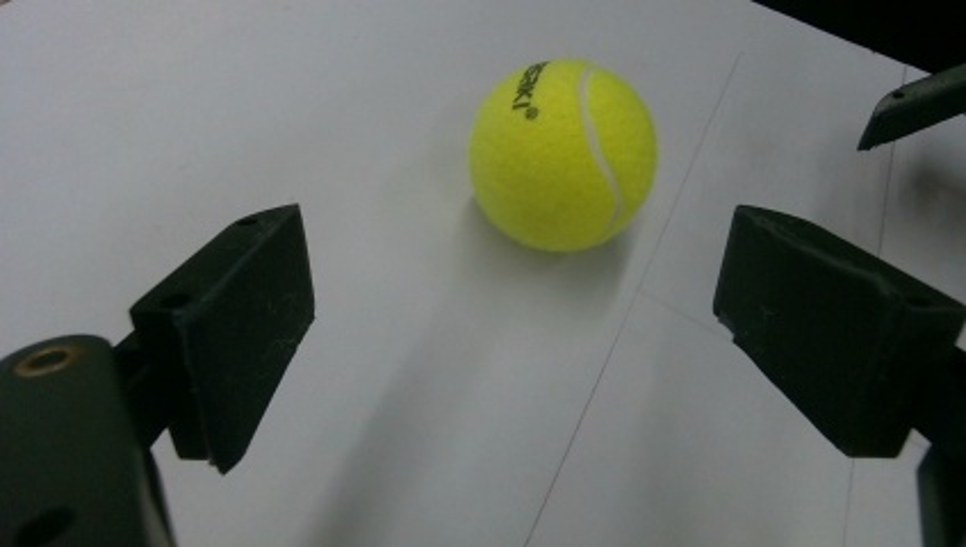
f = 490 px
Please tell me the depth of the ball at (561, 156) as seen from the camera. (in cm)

14.8 centimeters

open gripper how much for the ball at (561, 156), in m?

0.060 meters

